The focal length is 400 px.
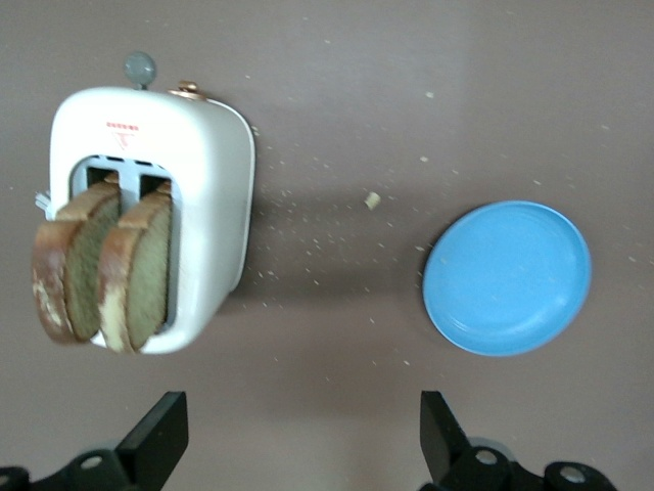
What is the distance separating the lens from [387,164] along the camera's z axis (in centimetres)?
45.5

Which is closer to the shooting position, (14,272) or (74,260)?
(74,260)

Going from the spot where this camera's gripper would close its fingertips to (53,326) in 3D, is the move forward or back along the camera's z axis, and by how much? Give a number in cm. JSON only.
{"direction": "forward", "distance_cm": 9.5}

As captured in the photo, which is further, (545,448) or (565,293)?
(545,448)

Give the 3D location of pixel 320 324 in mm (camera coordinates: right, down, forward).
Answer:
(-13, 97, 515)

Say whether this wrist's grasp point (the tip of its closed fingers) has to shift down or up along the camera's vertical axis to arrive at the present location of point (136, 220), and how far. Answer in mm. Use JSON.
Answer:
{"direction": "up", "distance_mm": 82}

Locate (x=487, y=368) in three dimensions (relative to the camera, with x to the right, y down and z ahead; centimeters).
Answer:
(21.3, 16.1, 53.3)

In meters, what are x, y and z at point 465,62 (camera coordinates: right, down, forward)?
(0.145, -0.201, 0.424)

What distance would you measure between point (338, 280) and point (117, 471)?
0.403m

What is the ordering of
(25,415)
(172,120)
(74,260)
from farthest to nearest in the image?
1. (25,415)
2. (172,120)
3. (74,260)

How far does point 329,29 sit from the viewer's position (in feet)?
1.361

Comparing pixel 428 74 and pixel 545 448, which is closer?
pixel 428 74

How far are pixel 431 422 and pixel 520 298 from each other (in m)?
0.421

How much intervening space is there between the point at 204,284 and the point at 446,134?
0.306 meters

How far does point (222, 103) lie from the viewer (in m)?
0.426

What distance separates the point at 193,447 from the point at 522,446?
1.572ft

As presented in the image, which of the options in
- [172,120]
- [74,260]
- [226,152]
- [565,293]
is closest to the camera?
[74,260]

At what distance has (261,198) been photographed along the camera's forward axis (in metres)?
0.468

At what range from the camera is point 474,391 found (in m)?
0.543

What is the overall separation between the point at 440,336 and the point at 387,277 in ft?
0.360

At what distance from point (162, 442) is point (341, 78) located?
39.6cm

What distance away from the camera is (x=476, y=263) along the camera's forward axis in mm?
485

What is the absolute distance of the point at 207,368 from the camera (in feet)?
1.759

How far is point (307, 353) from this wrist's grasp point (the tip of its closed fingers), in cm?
37.2

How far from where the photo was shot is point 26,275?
50.0 centimetres

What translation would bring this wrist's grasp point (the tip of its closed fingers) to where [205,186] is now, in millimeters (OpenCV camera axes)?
(-86, -111, 143)

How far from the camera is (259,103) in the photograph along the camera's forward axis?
437mm
